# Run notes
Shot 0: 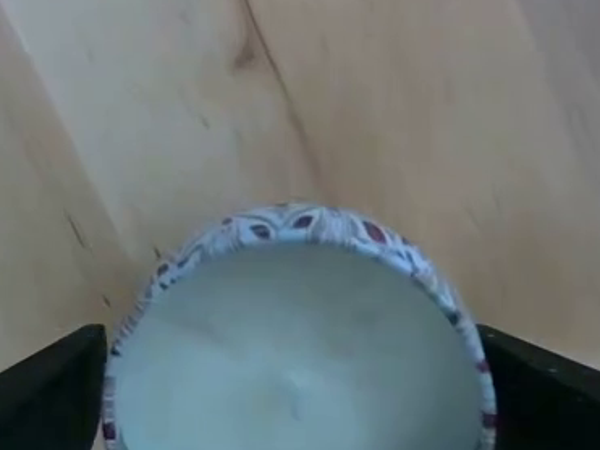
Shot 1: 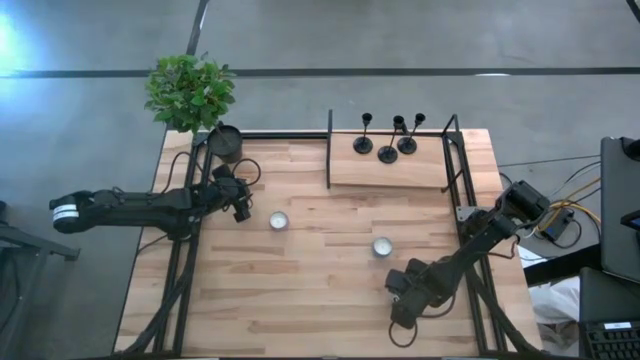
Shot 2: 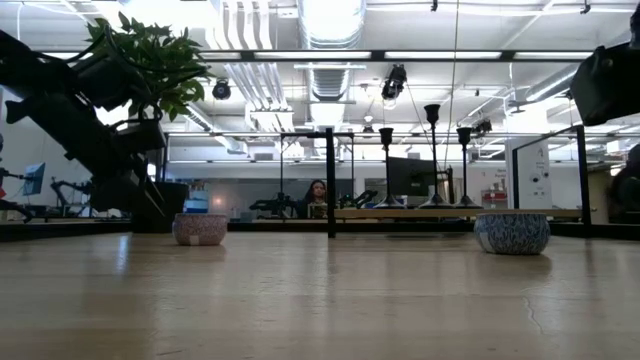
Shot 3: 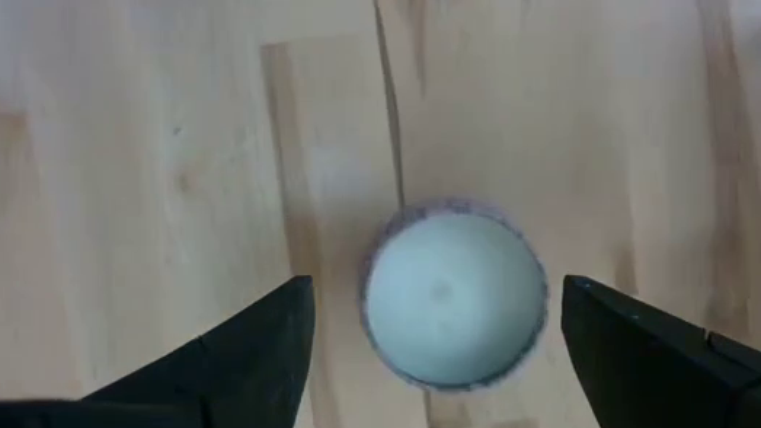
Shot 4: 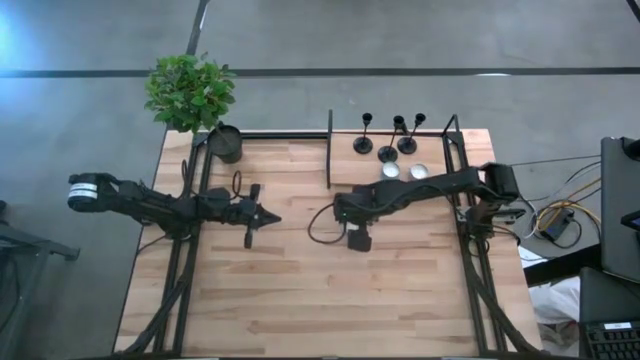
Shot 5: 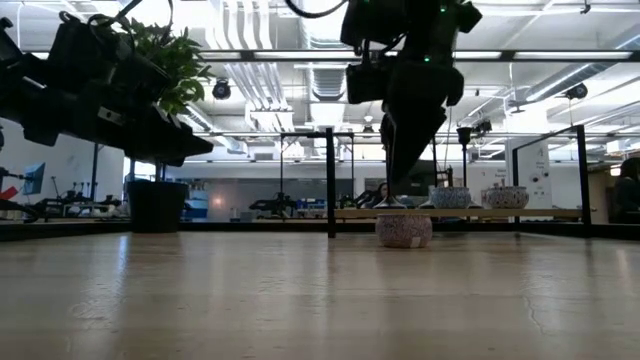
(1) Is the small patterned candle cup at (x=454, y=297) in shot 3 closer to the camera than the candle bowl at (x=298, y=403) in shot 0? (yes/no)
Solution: no
